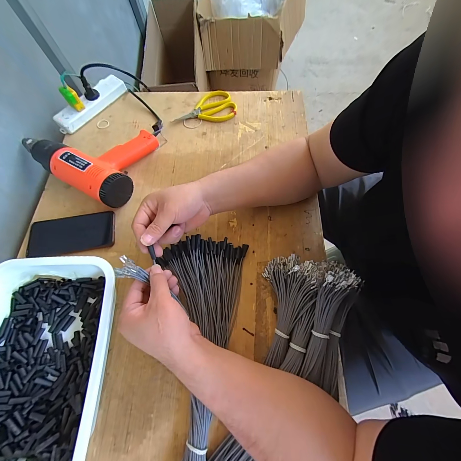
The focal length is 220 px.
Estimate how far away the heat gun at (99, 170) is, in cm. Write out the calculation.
Edge pixels: (26, 149), (159, 139)
Actual size ≈ 29.2 cm
Size in pixels = √((159 − 26)² + (149 − 139)²) = 133 px
Distance = focal length × actual size / size in pixels = 220 × 29.2 / 133 = 48.3 cm
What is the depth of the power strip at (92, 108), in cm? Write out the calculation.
Edge pixels: (59, 130), (123, 81)
Actual size ≈ 20.5 cm
Size in pixels = √((123 − 59)² + (130 − 81)²) = 81 px
Distance = focal length × actual size / size in pixels = 220 × 20.5 / 81 = 55.7 cm
